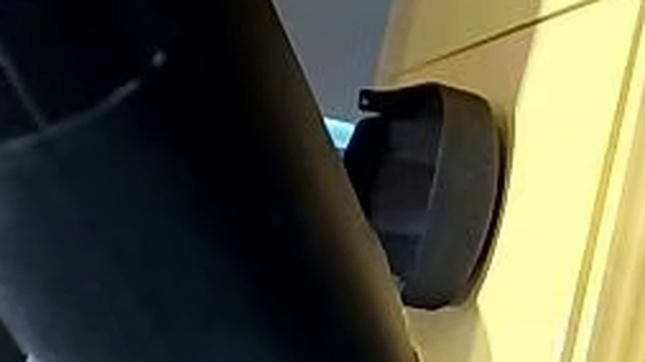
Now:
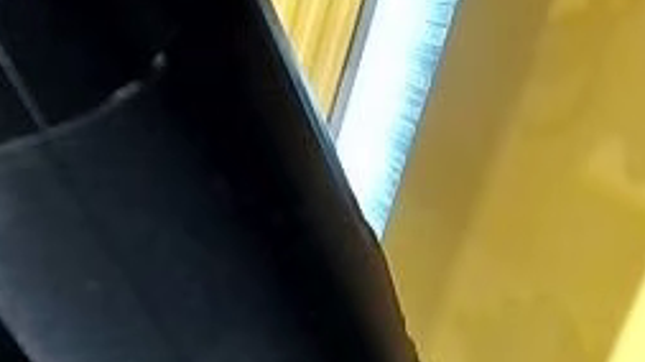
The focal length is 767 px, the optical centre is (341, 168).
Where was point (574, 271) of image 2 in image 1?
out of view
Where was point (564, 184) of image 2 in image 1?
out of view
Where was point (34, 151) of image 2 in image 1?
on the gripper
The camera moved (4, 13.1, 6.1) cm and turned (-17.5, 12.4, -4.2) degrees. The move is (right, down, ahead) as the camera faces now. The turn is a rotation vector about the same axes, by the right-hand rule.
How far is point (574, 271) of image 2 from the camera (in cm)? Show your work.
In image 1: out of view, so can't triangulate
Depth by eye ≈ 63.8 cm
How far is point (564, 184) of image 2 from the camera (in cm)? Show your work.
In image 1: out of view, so can't triangulate
Depth by eye ≈ 66.7 cm
